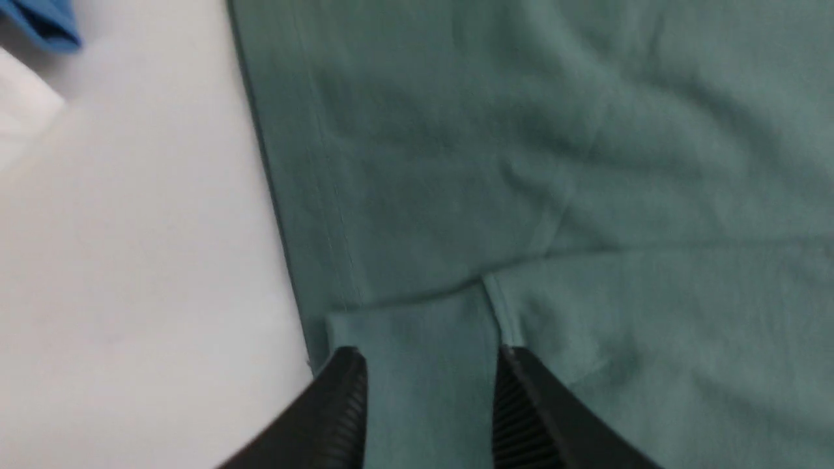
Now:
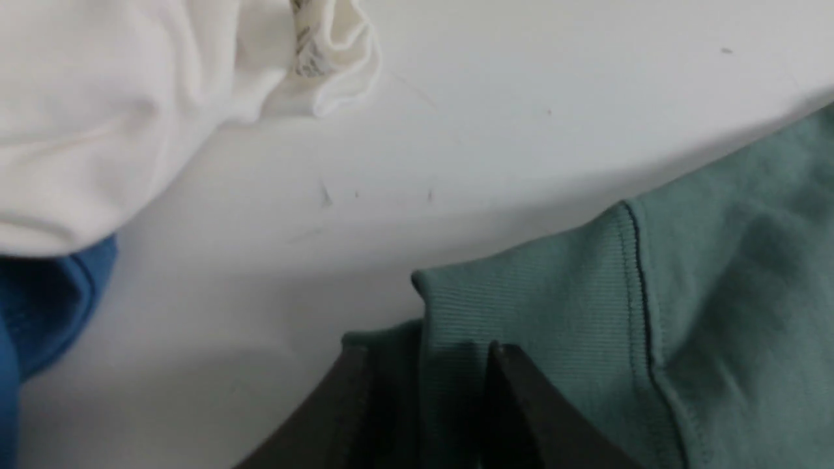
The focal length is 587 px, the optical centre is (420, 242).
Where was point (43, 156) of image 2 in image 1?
out of view
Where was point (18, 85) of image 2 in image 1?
out of view
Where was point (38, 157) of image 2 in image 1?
out of view
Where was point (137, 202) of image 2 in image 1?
out of view
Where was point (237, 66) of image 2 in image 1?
out of view
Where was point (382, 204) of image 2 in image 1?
out of view
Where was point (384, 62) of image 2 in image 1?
out of view
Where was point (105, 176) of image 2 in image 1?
out of view
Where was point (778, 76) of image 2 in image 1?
out of view
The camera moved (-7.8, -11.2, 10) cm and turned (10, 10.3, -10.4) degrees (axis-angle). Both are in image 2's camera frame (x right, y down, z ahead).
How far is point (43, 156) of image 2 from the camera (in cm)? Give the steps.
In image 1: out of view, so can't triangulate
Depth by eye ~ 10.4 cm
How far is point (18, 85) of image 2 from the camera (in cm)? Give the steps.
In image 1: out of view, so can't triangulate
Depth by eye ~ 9.7 cm
